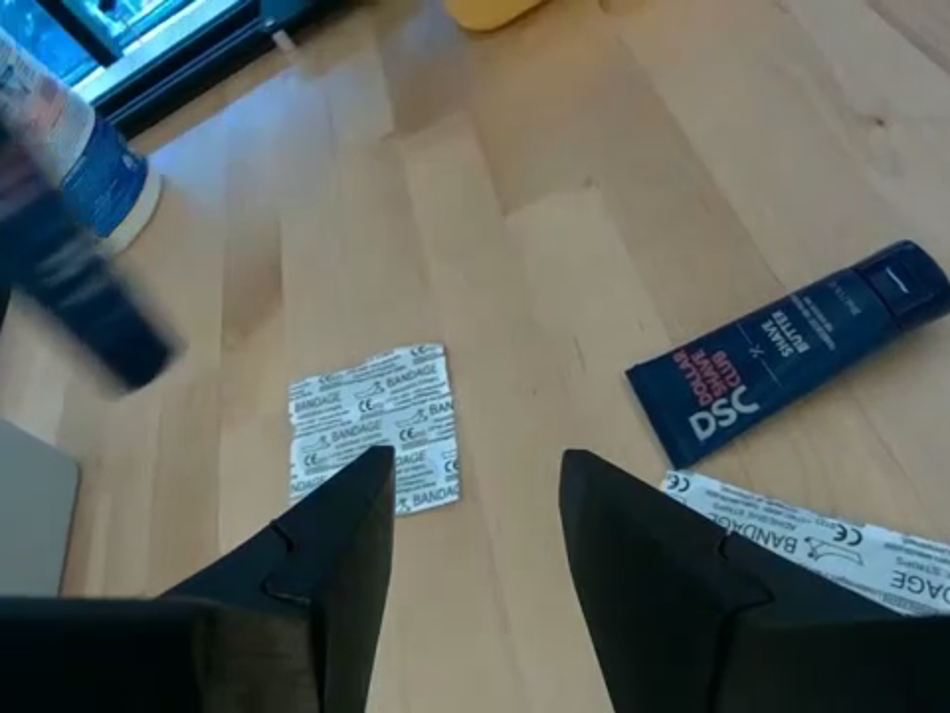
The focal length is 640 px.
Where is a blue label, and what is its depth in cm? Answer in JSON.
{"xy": [105, 177], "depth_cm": 47.0}
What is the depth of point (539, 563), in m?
0.24
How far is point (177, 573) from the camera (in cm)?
32.5
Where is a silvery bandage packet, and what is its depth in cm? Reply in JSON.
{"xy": [375, 405], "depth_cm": 31.6}
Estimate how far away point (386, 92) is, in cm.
43.7
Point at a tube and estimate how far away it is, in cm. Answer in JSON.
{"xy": [721, 383], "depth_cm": 23.3}
